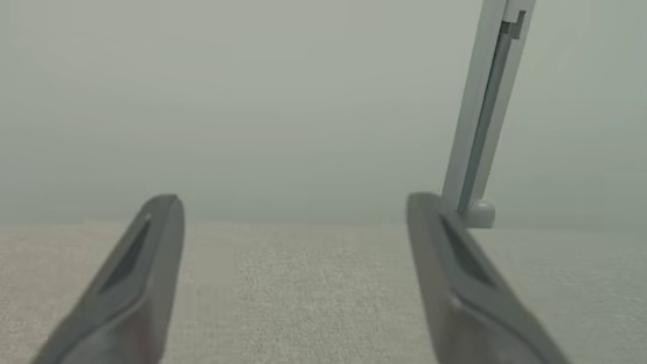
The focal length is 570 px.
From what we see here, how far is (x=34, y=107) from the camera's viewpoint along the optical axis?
2.122 feet

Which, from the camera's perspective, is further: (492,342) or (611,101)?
(611,101)

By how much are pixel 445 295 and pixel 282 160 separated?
645mm

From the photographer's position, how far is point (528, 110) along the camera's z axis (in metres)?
0.757

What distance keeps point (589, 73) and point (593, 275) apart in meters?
0.410

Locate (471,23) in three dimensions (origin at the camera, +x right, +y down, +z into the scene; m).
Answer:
(0.178, -0.191, 0.683)

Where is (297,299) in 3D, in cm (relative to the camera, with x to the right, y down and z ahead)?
(-1.6, 7.3, 35.8)

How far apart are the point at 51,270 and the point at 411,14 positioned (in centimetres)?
48.2

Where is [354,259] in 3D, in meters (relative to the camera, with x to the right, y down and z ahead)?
(0.023, 0.055, 0.413)

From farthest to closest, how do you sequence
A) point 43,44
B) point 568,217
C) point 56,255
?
1. point 568,217
2. point 43,44
3. point 56,255

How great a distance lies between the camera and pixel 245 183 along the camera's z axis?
0.732m

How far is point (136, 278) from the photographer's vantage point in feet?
0.264

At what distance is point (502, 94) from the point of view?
741 mm

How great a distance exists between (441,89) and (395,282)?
0.389 meters

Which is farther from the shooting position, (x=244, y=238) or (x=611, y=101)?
(x=611, y=101)

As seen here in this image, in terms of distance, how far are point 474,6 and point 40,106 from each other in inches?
20.59

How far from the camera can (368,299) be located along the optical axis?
1.195ft

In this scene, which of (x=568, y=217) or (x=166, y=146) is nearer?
(x=166, y=146)

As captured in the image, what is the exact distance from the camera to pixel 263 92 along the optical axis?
681mm

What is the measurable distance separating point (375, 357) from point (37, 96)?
0.523 m

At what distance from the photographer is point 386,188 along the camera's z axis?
2.519ft

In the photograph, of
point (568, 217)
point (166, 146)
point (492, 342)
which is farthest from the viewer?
point (568, 217)

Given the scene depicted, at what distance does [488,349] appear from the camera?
76 mm
